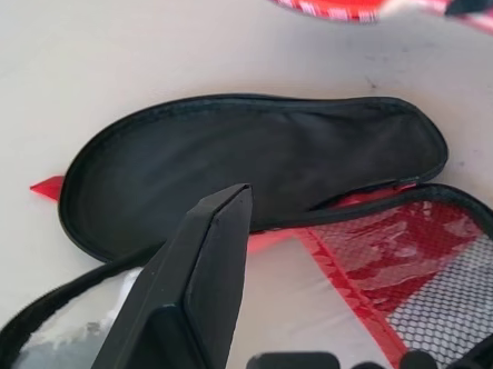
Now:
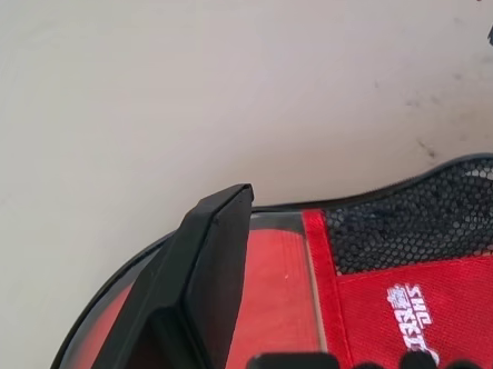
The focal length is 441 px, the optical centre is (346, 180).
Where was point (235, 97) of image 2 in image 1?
[239, 26]
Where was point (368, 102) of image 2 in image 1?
[339, 51]
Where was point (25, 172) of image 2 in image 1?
[52, 37]
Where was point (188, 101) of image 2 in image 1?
[201, 21]
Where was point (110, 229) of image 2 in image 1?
[123, 84]
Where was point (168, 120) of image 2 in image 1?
[182, 29]
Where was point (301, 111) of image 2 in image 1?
[287, 45]
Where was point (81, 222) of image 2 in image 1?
[99, 76]
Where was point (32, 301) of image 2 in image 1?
[53, 114]
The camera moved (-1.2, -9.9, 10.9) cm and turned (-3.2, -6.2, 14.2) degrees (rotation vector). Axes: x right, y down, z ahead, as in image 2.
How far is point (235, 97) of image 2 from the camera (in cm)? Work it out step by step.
Same point in image 1: (239, 26)
Lens distortion: small
With the camera's turn undone = (239, 26) rotated by (3.2, 6.2, -14.2) degrees = (249, 27)
Disparity in y = 27 − 97 = -70 px
Pixels from centre = 27 − 180 = -153 px
Depth = (focal length × move down − pixels from centre × move ahead) / disparity = (441 × (-9.9) − (-153) × 10.9) / (-70) = (-4365.9 − (-1667.7)) / (-70) = -2698.2 / (-70) = 38.5 cm
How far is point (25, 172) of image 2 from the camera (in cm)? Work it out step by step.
Same point in image 1: (52, 37)
Lens distortion: too large to triangulate
Depth by eye ≈ 38.2 cm
